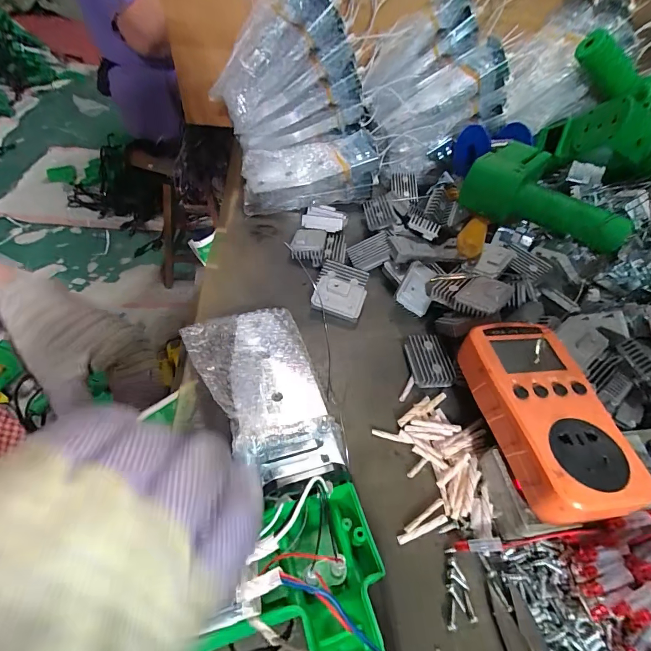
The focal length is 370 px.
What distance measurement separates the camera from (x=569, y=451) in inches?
8.00

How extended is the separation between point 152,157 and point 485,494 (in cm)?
99.6

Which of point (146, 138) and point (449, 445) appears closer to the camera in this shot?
point (449, 445)

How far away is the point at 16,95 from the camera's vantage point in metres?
1.905

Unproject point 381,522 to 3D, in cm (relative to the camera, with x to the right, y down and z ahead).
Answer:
(3.5, 12.5, 23.2)

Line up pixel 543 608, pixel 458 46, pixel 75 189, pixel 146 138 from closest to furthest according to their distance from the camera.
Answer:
1. pixel 543 608
2. pixel 458 46
3. pixel 146 138
4. pixel 75 189

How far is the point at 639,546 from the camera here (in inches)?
7.98

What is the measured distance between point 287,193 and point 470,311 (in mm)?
250

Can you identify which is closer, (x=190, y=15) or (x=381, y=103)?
(x=381, y=103)

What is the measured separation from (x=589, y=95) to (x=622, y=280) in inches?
11.14

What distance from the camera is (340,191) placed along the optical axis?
44.9cm

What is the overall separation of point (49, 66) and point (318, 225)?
2498mm

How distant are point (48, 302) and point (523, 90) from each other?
0.571 metres

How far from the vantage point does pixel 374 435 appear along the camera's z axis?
27.0cm

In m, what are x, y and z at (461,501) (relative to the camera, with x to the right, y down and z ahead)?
(0.088, 0.115, 0.238)

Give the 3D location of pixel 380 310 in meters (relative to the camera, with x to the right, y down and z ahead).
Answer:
(0.053, -0.014, 0.355)

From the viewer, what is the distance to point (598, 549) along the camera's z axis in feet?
0.661

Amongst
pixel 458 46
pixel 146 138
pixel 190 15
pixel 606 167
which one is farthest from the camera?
pixel 146 138

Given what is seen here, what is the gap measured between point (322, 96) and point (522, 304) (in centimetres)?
32.6

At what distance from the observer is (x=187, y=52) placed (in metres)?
0.474

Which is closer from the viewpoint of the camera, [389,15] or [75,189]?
[389,15]

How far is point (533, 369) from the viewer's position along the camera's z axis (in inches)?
9.51

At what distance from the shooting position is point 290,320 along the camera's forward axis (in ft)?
1.063
